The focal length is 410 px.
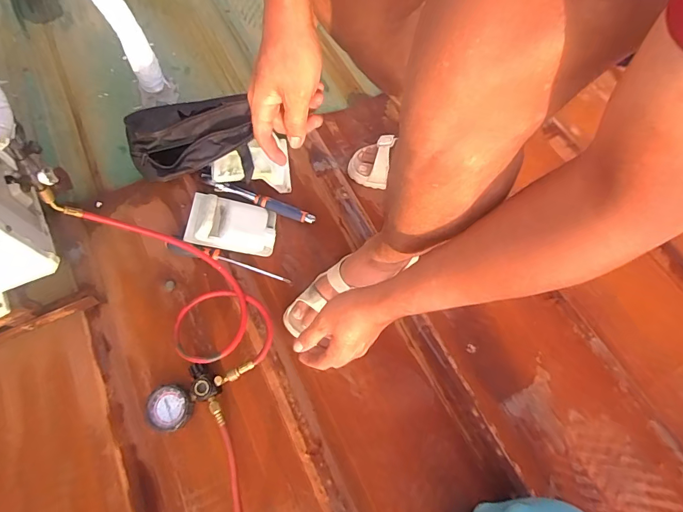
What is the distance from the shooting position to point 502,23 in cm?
24.9

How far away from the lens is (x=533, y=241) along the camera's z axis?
322mm

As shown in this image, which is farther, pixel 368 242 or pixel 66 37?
pixel 66 37

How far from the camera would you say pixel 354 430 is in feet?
2.242

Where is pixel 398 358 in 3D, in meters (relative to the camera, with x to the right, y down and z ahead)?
(0.101, 0.186, 0.745)

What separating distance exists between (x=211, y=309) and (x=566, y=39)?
2.098 ft

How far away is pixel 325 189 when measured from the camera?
2.804 ft

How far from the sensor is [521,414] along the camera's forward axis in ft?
2.348

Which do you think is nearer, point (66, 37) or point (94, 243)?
point (94, 243)

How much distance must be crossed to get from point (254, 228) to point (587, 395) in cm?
66.3

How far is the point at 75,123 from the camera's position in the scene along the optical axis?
0.911 m

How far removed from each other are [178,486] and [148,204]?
527mm

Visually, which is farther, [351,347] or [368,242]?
[368,242]

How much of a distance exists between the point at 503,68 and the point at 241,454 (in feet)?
2.058

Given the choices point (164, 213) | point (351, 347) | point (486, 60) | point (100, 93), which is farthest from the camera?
point (100, 93)

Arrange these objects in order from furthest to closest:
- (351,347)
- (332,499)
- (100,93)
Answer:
(100,93) > (332,499) > (351,347)

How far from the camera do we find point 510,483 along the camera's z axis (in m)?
0.652

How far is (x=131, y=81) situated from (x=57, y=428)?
2.628 feet

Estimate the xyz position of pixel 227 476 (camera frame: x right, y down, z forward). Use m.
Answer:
(-0.178, 0.343, 0.620)

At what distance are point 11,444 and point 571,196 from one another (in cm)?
82.6

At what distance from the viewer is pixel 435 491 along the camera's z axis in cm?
65.2

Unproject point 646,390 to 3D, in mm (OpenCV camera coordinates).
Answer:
(518, 231, 734)

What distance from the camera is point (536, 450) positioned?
68.6 cm
